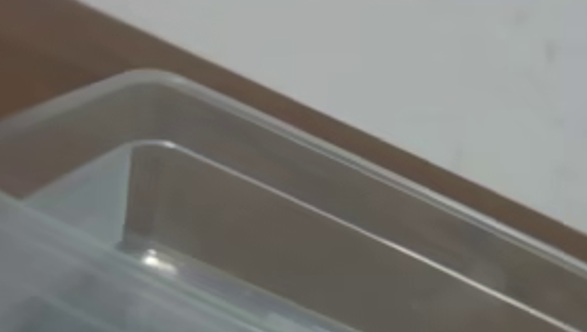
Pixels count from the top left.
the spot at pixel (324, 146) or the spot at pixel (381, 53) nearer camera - The spot at pixel (324, 146)
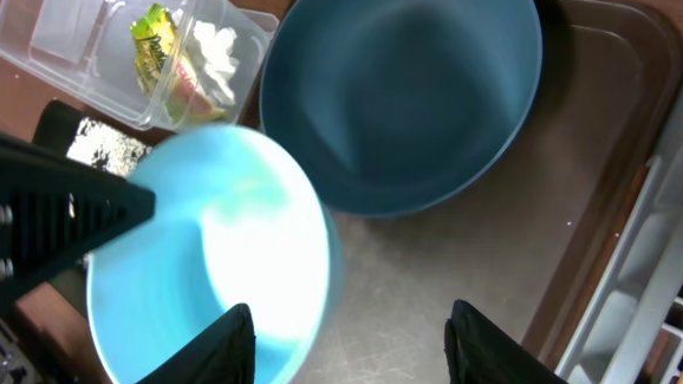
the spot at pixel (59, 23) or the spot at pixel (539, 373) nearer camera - The spot at pixel (539, 373)
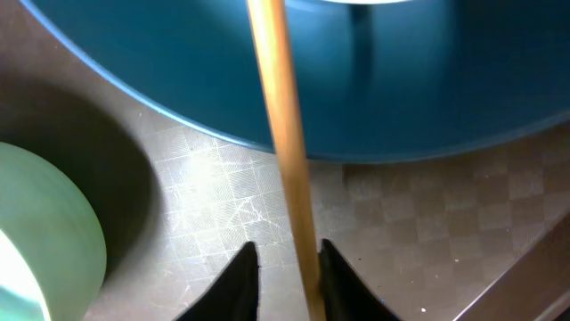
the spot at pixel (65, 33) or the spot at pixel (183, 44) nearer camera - The spot at pixel (65, 33)
